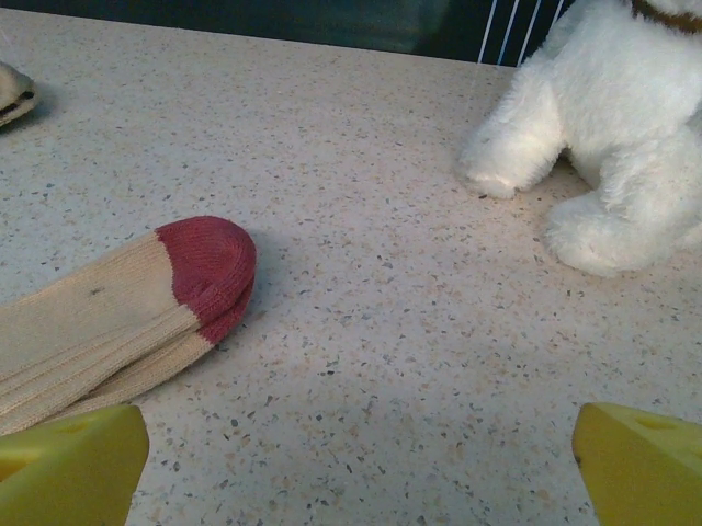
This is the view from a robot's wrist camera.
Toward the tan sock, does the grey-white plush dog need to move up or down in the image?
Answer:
down
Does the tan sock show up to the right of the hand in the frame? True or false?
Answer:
false
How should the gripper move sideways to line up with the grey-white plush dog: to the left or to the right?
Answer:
right
